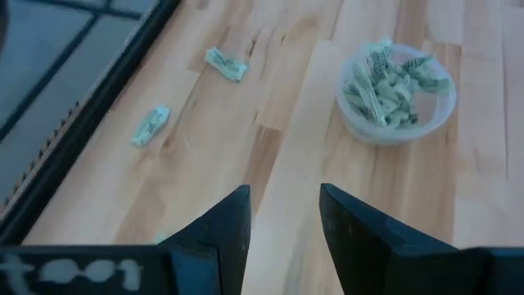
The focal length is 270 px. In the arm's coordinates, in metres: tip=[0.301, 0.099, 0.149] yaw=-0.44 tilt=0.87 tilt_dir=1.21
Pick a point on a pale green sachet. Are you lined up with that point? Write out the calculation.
Pale green sachet: at (153, 122)
Where the gripper would land, going straight down: (291, 253)
Gap right in the image ≈ -0.154 m
Gap up in the image ≈ 0.143 m
Image right, in the arm's axes = (cos(yaw), sin(yaw)) = (cos(-0.44), sin(-0.44)) = (0.905, -0.426)
Image up, in the arm's axes = (-sin(yaw), cos(yaw)) = (0.426, 0.905)
Move = gap right × image right + gap up × image up = -0.154 × (0.905, -0.426) + 0.143 × (0.426, 0.905) = (-0.078, 0.195) m
Goal = tip + move = (0.301, 0.099) + (-0.078, 0.195) = (0.223, 0.294) m
Length of the move = √((-0.078)² + 0.195²) = 0.210 m
Lined up (within 0.02 m)? 0.210 ≥ 0.02, so no
